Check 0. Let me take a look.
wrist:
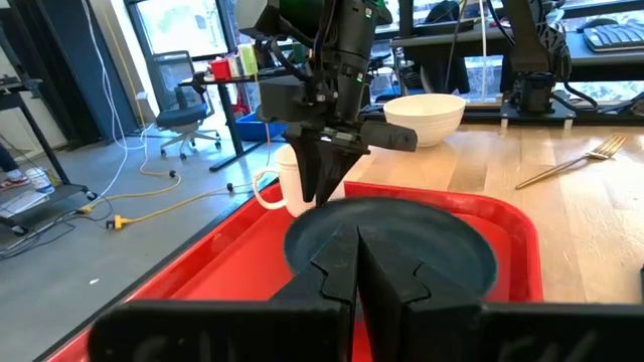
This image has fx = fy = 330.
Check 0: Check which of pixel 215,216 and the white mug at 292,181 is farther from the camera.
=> pixel 215,216
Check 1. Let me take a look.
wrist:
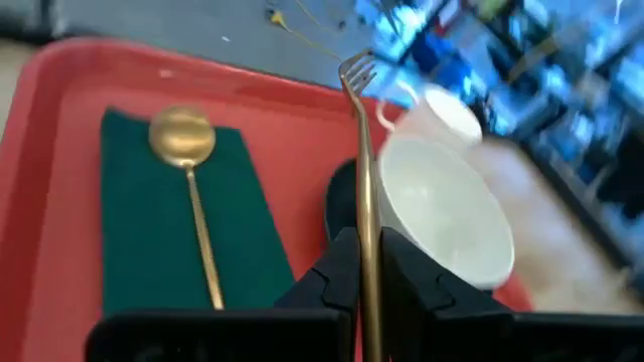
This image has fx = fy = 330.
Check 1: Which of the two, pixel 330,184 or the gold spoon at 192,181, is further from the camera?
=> pixel 330,184
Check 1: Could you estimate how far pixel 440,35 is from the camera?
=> 3.2 m
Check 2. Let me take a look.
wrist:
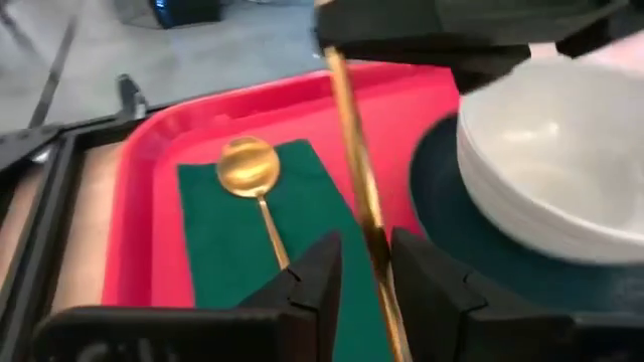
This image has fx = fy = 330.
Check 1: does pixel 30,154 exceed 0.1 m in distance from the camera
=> yep
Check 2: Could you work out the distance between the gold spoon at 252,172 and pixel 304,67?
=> 1.9 m
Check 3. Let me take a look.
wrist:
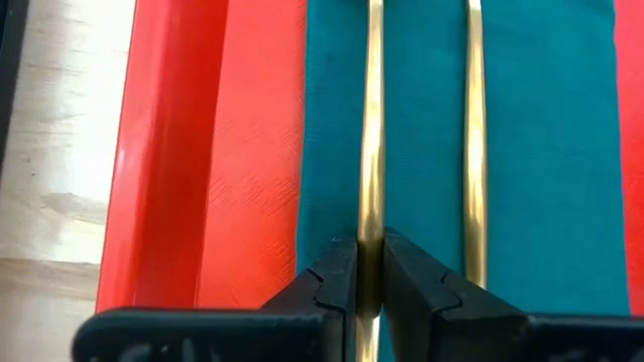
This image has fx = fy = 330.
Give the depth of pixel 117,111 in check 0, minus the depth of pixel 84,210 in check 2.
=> 3.9 m
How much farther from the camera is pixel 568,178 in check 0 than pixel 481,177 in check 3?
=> 0.3 m
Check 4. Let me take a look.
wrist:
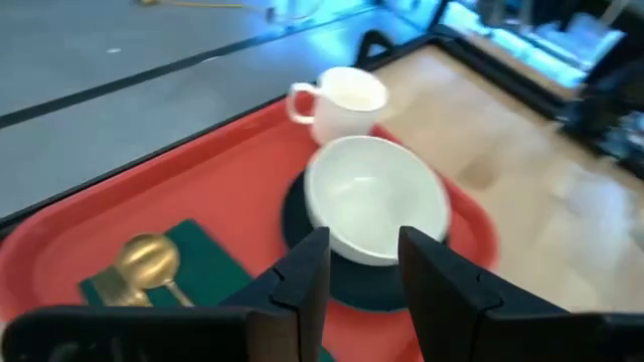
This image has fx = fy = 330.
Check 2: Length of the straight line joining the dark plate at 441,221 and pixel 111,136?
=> 0.3 m
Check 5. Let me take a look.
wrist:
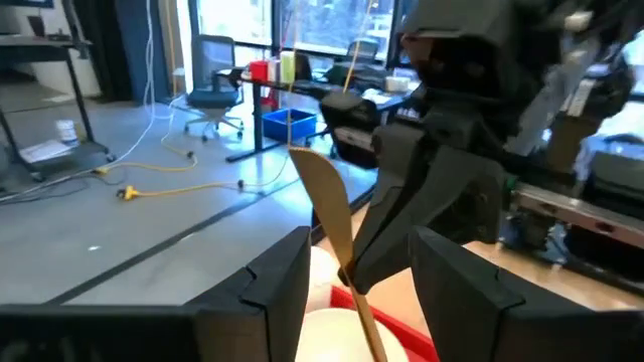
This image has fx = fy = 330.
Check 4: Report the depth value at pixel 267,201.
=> 0.4 m
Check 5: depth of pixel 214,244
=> 2.0 m
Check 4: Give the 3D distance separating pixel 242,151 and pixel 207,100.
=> 1.5 m
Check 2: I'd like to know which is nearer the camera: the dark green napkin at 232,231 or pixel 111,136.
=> the dark green napkin at 232,231
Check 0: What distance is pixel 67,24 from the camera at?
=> 3.7 m
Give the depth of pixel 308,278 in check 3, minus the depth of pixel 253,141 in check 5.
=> -3.4 m
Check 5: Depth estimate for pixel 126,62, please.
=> 4.0 m
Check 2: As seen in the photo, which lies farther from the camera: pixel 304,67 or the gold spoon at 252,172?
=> pixel 304,67
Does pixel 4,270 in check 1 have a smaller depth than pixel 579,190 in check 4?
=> yep
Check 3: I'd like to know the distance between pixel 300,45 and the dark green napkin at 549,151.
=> 0.1 m
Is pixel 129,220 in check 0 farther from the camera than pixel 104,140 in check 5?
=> nope
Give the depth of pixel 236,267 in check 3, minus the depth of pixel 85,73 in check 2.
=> -2.1 m
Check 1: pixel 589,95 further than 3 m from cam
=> nope
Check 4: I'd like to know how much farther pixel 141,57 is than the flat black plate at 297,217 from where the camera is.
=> 1.5 m
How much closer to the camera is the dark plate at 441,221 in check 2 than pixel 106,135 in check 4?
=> 1.3 m
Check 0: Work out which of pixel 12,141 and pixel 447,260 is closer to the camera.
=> pixel 447,260
